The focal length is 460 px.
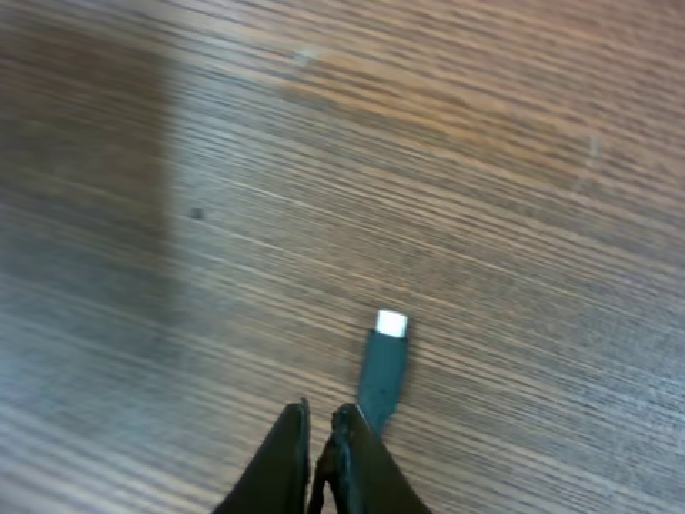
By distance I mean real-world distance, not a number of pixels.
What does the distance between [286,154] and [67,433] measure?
11.1 centimetres

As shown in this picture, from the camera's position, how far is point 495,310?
13.7 cm

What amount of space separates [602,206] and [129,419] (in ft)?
0.511

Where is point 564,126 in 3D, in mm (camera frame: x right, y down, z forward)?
(64, -38, 135)

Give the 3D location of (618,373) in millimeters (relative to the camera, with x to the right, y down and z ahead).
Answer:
(80, 34, 136)

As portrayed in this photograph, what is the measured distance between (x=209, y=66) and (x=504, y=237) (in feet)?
0.334

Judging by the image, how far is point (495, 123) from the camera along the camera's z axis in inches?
5.34

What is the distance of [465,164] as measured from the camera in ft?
0.447

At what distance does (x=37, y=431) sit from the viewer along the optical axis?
143mm

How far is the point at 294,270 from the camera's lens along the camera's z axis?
13.9 cm

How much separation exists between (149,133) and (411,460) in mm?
127

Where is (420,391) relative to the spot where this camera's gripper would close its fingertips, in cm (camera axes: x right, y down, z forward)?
(2.7, 0.5, 4.3)

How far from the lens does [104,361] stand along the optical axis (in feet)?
0.464

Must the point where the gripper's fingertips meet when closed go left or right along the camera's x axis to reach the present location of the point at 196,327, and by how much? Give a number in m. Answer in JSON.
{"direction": "left", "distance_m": 0.041}

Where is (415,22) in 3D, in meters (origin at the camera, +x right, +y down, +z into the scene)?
(0.022, -0.069, 0.136)

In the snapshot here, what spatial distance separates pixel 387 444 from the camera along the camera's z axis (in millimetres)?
139

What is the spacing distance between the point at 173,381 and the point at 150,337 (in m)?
0.015

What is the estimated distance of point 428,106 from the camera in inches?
5.36

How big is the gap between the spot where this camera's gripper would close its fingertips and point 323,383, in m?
0.044

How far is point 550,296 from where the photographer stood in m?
0.136

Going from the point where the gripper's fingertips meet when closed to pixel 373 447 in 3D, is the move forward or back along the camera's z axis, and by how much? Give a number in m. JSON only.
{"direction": "back", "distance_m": 0.023}

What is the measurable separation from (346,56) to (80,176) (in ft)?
0.294
